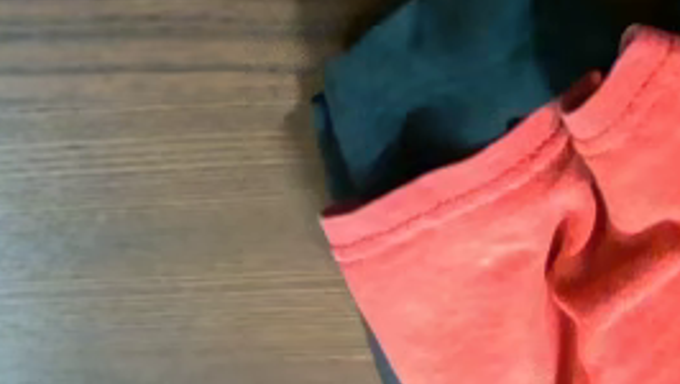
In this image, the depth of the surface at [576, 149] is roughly 7 in.
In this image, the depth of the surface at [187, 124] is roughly 9 in.
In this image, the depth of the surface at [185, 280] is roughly 10 in.
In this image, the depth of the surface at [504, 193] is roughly 8 in.
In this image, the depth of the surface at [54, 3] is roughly 8 in.
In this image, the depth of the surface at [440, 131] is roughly 8 in.
